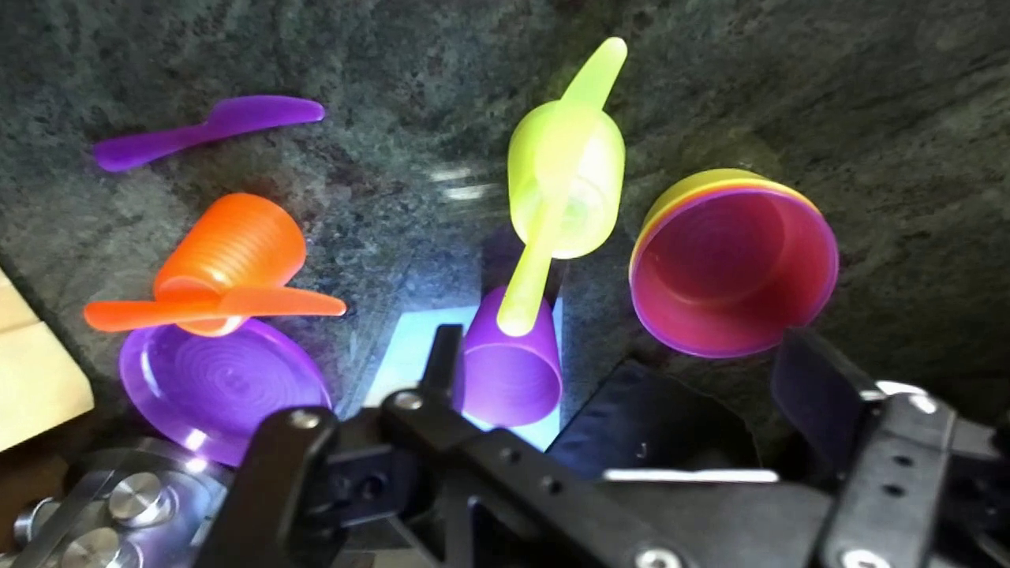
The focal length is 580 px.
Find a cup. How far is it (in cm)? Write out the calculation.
Location: (735, 257)
Endpoints: (640, 232), (825, 304)
Size in the image = √((825 - 640)² + (304 - 232)²) = 199 px
True size ≈ 12.4 cm
Distance from the camera = focal length × true size / size in the image = 580 × 12.4 / 199 = 36.1 cm
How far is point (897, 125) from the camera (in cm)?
34.8
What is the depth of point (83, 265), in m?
0.467
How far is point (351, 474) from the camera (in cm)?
11.1
